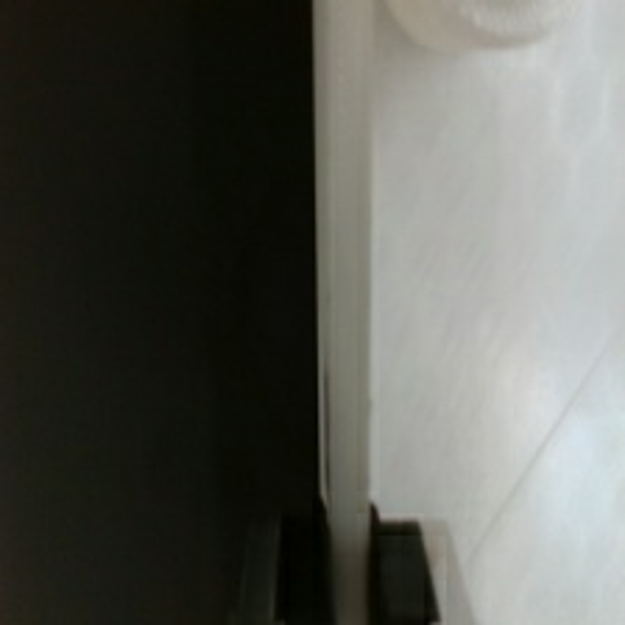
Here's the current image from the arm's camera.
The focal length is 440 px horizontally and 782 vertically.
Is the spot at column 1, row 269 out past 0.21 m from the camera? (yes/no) No
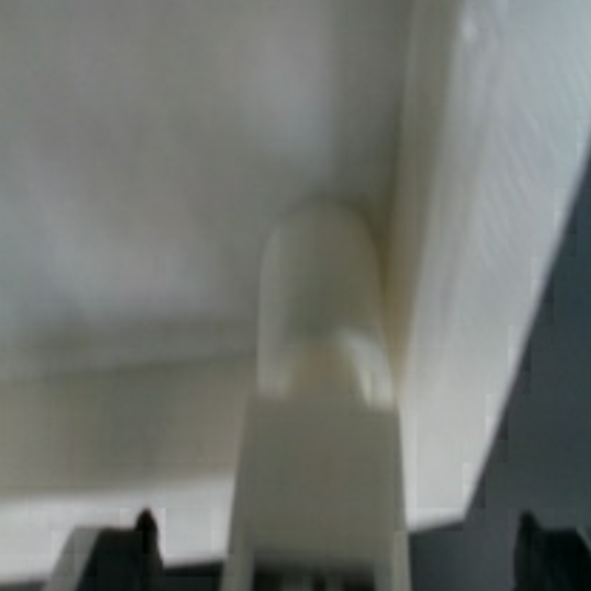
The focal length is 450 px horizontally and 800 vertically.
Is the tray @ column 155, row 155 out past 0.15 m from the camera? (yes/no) No
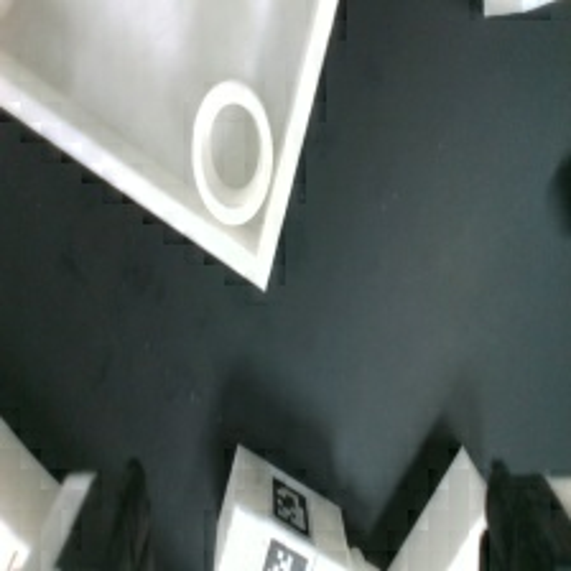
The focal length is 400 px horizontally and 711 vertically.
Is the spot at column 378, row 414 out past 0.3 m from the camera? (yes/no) No
